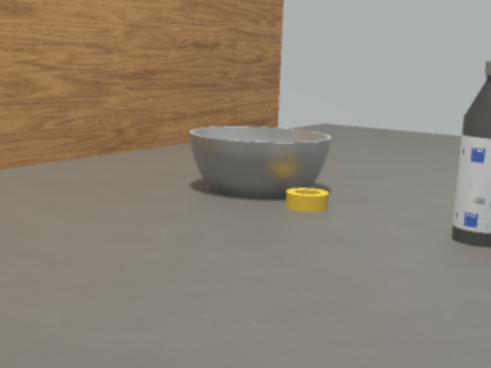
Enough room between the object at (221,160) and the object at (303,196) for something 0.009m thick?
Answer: Yes
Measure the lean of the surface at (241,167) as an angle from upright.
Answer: 18°
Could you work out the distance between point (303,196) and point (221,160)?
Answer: 0.120m
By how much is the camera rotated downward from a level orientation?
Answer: 10°
